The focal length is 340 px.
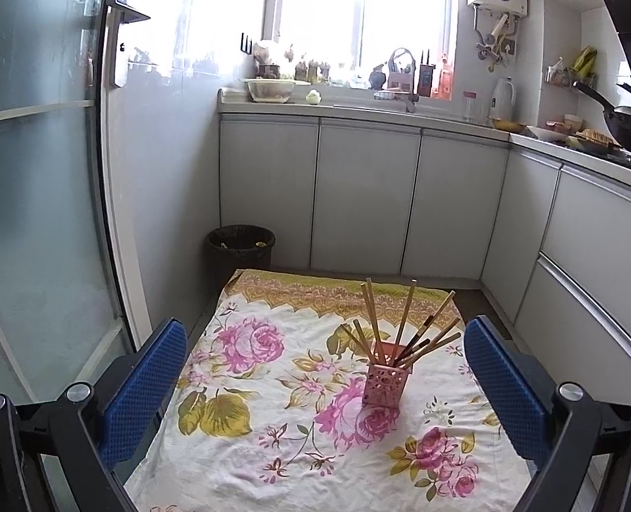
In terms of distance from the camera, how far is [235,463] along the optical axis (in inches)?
17.40

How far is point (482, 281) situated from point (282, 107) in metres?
1.170

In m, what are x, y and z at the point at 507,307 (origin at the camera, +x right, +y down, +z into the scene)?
(0.763, 0.222, 1.208)

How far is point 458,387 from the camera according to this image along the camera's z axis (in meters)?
0.608

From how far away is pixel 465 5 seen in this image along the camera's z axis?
137.4cm

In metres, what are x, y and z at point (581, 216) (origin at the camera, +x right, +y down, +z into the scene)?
(0.777, -0.096, 0.779)

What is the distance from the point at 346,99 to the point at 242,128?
70.1cm

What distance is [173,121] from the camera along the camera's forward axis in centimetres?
86.0

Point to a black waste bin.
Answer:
(242, 249)

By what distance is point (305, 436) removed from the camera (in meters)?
0.506

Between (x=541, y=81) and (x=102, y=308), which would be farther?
(x=541, y=81)

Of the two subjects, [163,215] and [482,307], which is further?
[482,307]

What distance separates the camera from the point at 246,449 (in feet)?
1.538

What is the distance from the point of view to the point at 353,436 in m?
0.510

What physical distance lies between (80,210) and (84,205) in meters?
0.012

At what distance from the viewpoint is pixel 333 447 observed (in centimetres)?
48.9

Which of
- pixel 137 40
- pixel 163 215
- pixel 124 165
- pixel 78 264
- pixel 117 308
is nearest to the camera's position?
pixel 78 264

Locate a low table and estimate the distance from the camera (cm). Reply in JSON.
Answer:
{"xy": [272, 485], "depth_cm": 41.4}

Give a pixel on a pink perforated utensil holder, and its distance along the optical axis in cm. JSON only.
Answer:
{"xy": [384, 380], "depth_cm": 55.0}

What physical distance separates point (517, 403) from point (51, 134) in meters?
0.483
